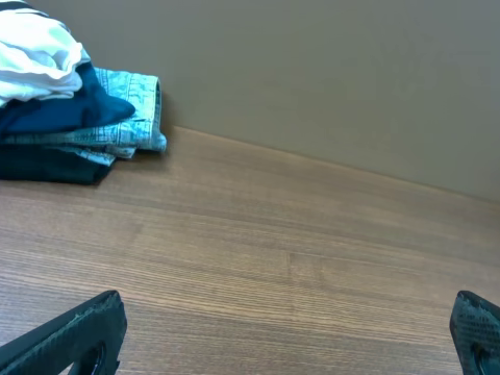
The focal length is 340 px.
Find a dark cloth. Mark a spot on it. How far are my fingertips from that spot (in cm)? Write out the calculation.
Where the fingertips would meet: at (288, 308), depth ≈ 9.5 cm
Dark cloth: at (32, 163), depth ≈ 36.2 cm
Forward = object depth - fingertip depth = 36.2 - 9.5 = 26.7 cm
Right of the fingertips ≈ -27.9 cm
Down from the fingertips ≈ -6.1 cm
Total distance = √(forward² + right² + down²) = √(26.7² + (-27.9)² + (-6.1)²) = 39.1 cm
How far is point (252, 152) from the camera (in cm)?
58.2
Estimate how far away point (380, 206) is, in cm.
54.6
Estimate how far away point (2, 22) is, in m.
0.33
